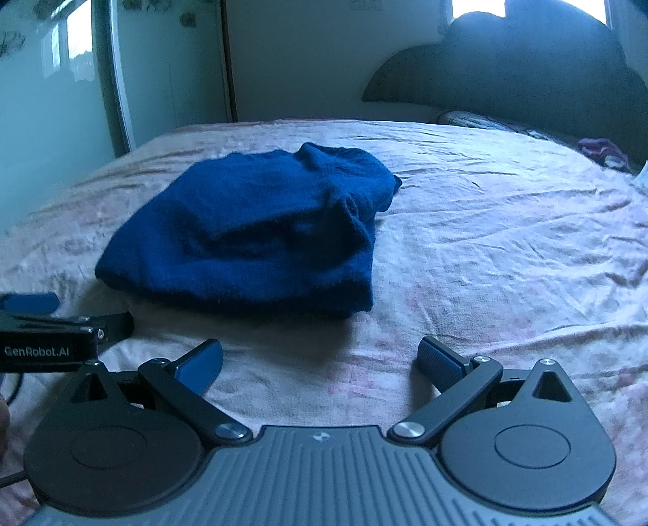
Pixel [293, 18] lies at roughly 112 centimeters from the camera.
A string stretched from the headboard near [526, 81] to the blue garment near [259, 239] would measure 158 centimeters.
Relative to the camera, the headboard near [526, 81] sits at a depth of 99 centimeters.
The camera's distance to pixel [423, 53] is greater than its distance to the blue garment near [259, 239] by 90 centimeters.
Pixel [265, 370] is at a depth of 14 centimeters.
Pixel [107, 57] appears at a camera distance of 64 centimeters.
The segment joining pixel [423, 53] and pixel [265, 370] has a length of 152 centimeters.
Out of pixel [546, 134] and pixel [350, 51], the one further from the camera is pixel [350, 51].
